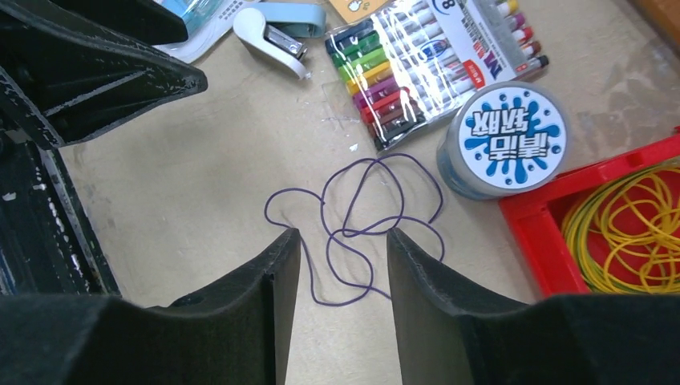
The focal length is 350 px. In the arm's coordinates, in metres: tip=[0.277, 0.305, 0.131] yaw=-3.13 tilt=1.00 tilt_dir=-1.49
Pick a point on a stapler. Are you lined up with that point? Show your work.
Stapler: pixel (270, 23)
Spot straight below the gripper: (361, 233)
Error right in the picture ≈ -0.067 m
Error up in the picture ≈ 0.160 m
Picture right, in the arm's axes = (cos(yaw), sin(yaw)) = (cos(-3.13), sin(-3.13)) = (-1.000, -0.012)
Picture up, in the arm's axes = (-sin(yaw), cos(yaw)) = (0.012, -1.000)
Move = error right × picture right + error up × picture up = -0.067 × (-1.000, -0.012) + 0.160 × (0.012, -1.000) = (0.069, -0.159) m
Target = tip + move = (0.277, 0.305) + (0.069, -0.159) = (0.346, 0.146) m
Length of the move = √(0.069² + (-0.159)²) = 0.173 m
Lined up (within 0.02 m)? 0.173 ≥ 0.02, so no
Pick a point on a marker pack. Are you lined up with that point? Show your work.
Marker pack: pixel (433, 48)
Spot straight below the gripper: (361, 233)
Error right in the picture ≈ 0.057 m
Error up in the picture ≈ 0.137 m
Picture right, in the arm's axes = (cos(yaw), sin(yaw)) = (cos(-3.13), sin(-3.13)) = (-1.000, -0.012)
Picture up, in the arm's axes = (-sin(yaw), cos(yaw)) = (0.012, -1.000)
Move = error right × picture right + error up × picture up = 0.057 × (-1.000, -0.012) + 0.137 × (0.012, -1.000) = (-0.055, -0.138) m
Target = tip + move = (0.277, 0.305) + (-0.055, -0.138) = (0.222, 0.167) m
Length of the move = √((-0.055)² + (-0.138)²) = 0.149 m
Lined up (within 0.02 m)? 0.149 ≥ 0.02, so no
